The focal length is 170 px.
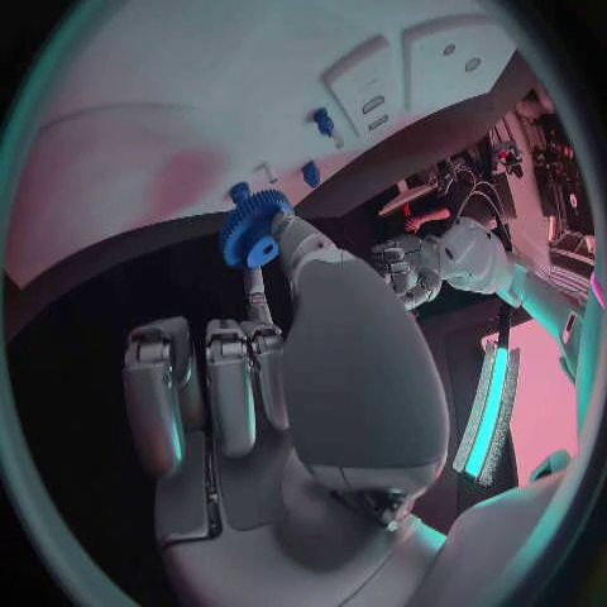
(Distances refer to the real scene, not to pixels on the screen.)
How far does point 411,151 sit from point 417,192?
1.260 meters

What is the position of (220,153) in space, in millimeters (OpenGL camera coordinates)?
(-62, 96, -108)

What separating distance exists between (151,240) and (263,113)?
0.170 metres

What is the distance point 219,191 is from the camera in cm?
15.2

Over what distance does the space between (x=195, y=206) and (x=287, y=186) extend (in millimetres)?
128

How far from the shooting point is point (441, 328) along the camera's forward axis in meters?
2.236

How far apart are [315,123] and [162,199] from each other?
0.146 metres

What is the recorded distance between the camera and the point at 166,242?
0.585 ft

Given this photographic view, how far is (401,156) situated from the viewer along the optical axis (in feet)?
0.892

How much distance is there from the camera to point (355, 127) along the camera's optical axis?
0.134 metres

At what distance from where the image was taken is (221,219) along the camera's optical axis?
221 mm

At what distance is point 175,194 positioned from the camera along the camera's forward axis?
0.376ft

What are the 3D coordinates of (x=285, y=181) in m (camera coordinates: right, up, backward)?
(-0.018, 0.129, -0.204)

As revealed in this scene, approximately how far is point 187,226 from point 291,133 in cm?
15.3

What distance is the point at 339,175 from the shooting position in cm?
27.0

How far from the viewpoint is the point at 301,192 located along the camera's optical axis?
0.267m

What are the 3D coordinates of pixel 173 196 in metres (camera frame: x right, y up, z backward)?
(-0.110, 0.075, -0.116)
